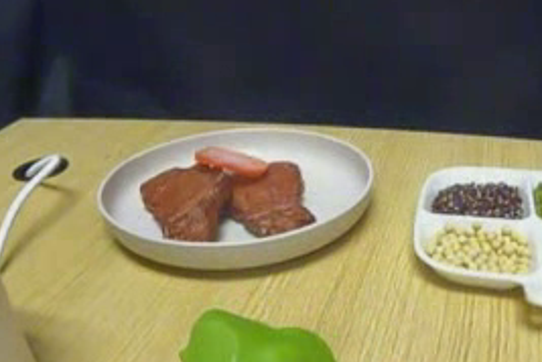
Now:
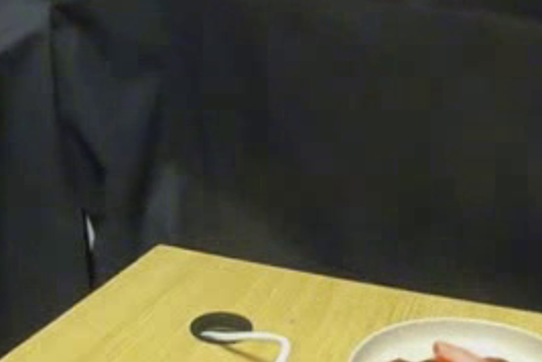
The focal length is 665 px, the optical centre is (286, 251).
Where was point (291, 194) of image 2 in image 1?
[152, 62]
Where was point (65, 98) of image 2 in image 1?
out of view
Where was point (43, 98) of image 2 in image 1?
out of view
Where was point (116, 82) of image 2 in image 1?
out of view
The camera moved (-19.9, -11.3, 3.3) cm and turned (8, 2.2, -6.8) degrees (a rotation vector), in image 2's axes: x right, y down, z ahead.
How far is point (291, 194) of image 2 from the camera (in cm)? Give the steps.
Same point in image 1: (152, 62)
Lens distortion: too large to triangulate
Estimated depth ~ 88.1 cm
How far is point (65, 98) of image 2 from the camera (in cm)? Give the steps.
Same point in image 1: out of view, so can't triangulate
Estimated depth ~ 86.2 cm
